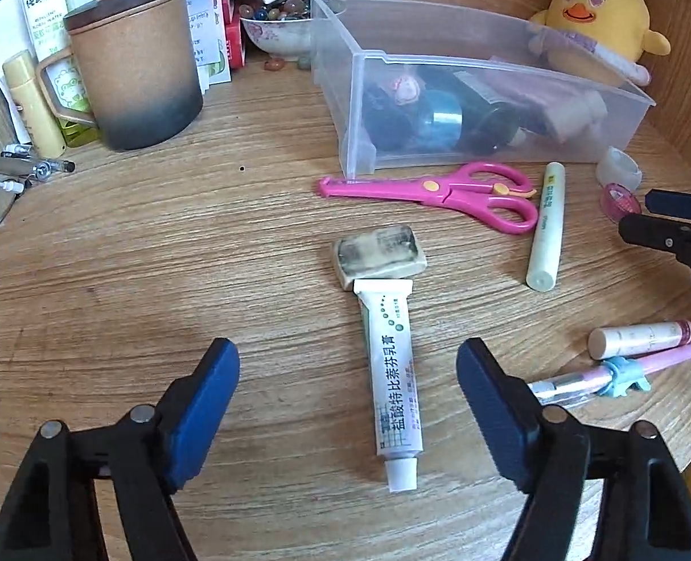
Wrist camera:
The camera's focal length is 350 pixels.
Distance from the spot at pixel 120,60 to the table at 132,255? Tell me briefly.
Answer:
0.124m
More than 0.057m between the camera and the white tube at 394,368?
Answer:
Yes.
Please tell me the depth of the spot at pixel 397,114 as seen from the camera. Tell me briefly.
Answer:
Looks like 0.165m.
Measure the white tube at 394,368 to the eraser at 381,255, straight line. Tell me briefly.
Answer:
Around 0.053m.
